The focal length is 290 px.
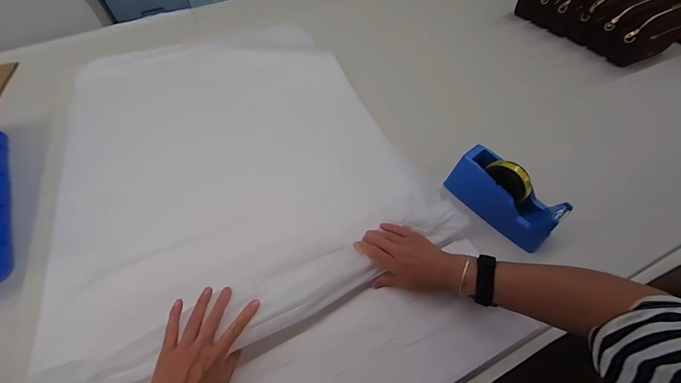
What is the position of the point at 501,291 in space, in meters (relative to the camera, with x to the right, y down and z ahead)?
(0.222, 0.138, 0.405)

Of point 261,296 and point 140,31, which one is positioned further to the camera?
point 140,31

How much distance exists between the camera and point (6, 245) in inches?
23.48

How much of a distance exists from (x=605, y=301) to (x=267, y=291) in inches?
17.85

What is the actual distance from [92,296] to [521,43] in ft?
5.210

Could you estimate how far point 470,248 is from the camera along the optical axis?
550mm

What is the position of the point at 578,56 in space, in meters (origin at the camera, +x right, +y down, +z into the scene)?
(0.855, -0.482, 1.053)

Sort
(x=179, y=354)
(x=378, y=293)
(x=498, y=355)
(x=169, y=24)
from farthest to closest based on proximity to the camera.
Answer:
(x=169, y=24), (x=378, y=293), (x=498, y=355), (x=179, y=354)

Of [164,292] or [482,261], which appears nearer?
[482,261]

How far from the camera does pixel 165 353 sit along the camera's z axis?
1.224 feet

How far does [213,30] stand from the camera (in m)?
1.274

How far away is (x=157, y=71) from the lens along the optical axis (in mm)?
813

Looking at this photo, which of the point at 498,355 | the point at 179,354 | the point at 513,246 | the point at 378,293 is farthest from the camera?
the point at 513,246

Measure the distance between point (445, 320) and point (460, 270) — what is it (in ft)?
0.278

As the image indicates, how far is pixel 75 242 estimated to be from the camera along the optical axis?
584 millimetres

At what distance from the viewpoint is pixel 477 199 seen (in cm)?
58.1

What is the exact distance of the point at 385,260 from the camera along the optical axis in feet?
1.551

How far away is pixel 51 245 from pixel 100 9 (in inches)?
70.16

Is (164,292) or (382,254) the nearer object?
(382,254)

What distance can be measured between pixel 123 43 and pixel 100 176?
878mm

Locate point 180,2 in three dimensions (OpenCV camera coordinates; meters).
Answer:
(-1.018, -1.202, 1.869)

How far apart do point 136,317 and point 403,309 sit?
0.572m

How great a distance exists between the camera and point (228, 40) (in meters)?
0.833
